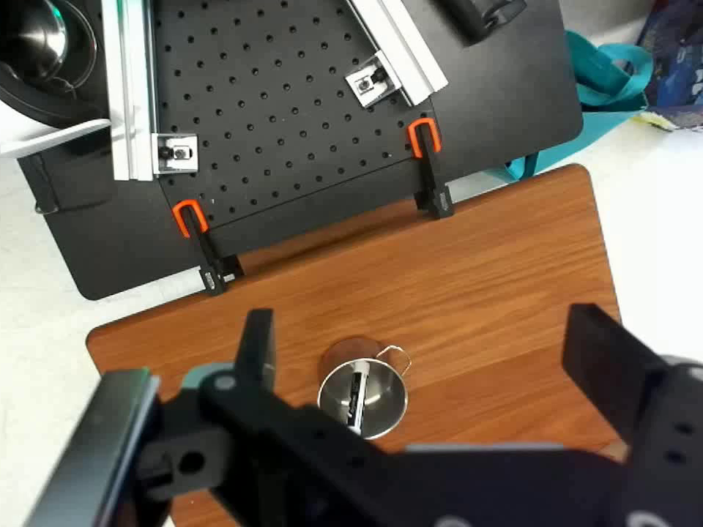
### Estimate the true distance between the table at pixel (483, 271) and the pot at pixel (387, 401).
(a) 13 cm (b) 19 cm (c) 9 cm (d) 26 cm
(b)

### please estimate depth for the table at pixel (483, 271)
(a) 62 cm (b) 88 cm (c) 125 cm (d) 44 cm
(a)

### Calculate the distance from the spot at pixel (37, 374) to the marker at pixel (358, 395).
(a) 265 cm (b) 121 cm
(b)

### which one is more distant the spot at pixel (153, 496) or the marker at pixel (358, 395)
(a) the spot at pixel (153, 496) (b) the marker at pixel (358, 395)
(b)

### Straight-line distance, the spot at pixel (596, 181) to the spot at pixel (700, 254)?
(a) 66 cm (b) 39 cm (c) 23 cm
(b)

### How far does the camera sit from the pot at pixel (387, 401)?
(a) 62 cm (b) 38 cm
(a)

